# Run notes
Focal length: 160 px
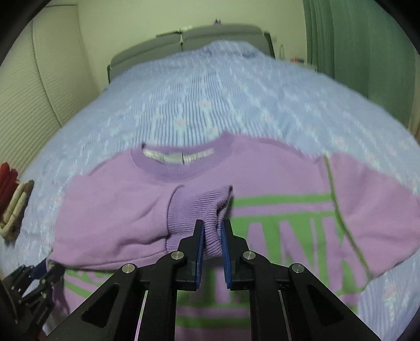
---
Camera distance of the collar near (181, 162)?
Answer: Depth: 198 millimetres.
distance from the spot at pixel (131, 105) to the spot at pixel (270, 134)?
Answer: Straight line: 409 millimetres.
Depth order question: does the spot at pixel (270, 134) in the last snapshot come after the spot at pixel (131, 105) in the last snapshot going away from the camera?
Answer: nope
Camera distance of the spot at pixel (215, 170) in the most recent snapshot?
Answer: The spot at pixel (215, 170) in the most recent snapshot sits about 181 millimetres away.
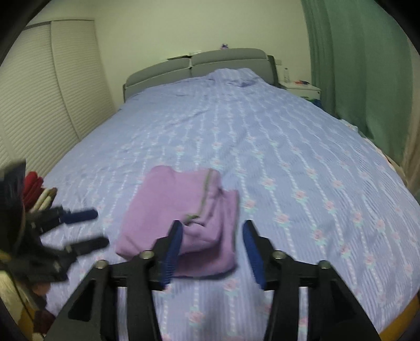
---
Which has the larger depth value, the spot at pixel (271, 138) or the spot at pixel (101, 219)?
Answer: The spot at pixel (271, 138) is more distant.
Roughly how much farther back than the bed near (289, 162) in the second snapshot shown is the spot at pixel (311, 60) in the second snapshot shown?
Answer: The gap is 934 millimetres.
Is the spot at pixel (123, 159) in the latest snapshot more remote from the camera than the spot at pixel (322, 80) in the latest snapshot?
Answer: nope
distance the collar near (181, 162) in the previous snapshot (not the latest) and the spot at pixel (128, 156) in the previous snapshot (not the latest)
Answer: It comes to 88 millimetres.
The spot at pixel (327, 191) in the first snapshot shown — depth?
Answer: The camera is 133 millimetres from the spot at pixel (327, 191) in the first snapshot shown.
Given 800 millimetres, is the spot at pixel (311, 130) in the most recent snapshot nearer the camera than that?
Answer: yep
